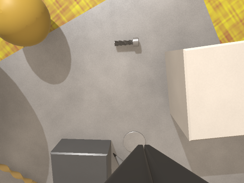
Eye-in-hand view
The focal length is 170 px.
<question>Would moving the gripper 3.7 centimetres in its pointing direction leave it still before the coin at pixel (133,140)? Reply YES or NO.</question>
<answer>YES</answer>
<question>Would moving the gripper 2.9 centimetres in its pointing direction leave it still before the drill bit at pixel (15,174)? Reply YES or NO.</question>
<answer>YES</answer>
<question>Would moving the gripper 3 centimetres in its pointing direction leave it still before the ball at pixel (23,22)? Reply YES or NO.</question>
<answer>NO</answer>
